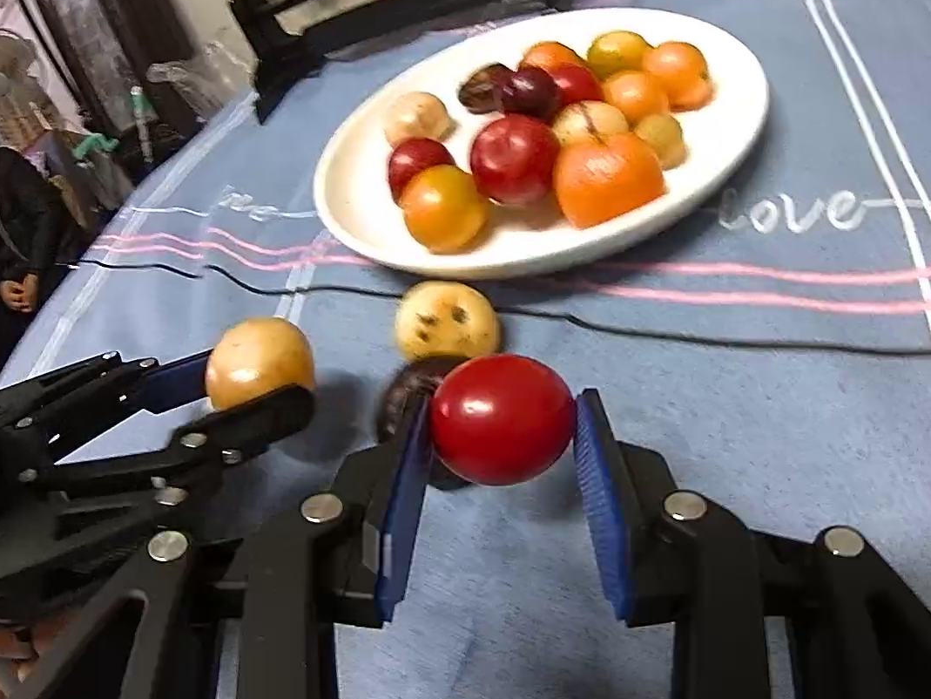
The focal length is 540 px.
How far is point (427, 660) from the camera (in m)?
0.130
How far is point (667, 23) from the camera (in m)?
0.313
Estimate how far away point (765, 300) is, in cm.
18.2
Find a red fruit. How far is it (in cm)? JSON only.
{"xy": [502, 418], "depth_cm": 11.1}
